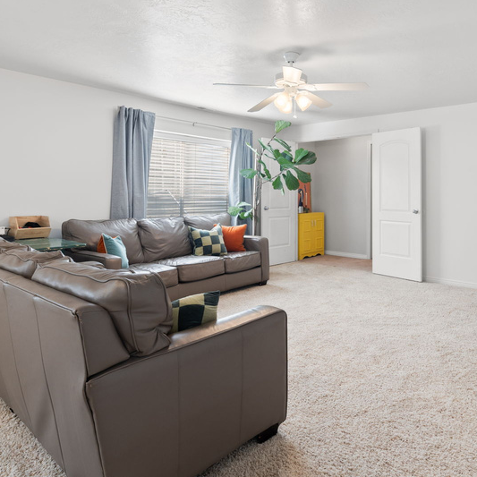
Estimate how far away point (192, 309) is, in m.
1.723
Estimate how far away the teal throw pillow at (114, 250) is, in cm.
410.2
